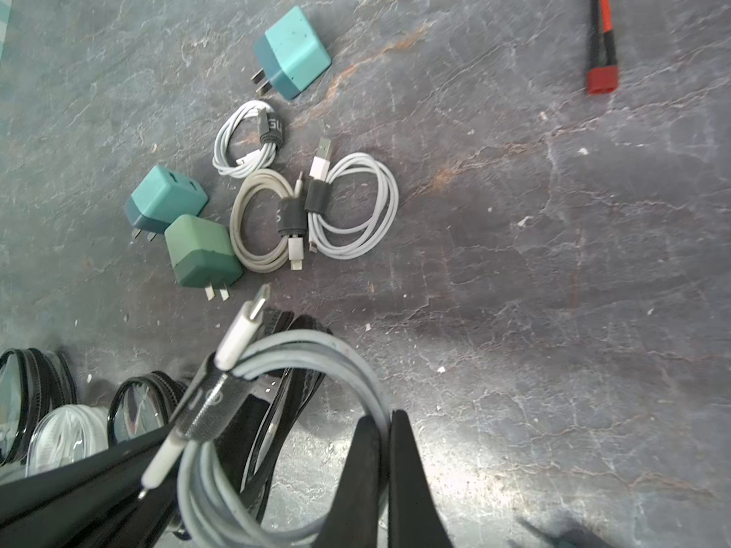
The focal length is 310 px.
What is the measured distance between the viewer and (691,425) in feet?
0.456

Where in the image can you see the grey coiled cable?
(326, 343)

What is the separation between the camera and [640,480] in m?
0.145

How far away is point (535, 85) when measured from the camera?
177 millimetres

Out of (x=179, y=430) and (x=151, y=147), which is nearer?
(x=179, y=430)

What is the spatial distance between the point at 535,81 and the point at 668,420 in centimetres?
18.3

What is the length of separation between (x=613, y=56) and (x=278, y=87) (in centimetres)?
21.5

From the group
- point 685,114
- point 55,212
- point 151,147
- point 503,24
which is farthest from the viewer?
point 55,212

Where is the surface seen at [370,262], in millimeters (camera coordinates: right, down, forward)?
(4, -8, 210)

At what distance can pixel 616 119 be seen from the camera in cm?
16.0

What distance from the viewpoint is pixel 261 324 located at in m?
0.093

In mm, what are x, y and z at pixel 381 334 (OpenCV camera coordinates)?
(11, 37, 203)

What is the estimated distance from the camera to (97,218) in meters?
0.339

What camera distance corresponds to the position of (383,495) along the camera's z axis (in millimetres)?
83

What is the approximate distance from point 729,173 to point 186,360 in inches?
14.61

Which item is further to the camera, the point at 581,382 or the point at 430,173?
the point at 430,173

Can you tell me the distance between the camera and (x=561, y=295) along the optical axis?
164mm

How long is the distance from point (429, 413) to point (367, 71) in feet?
0.738
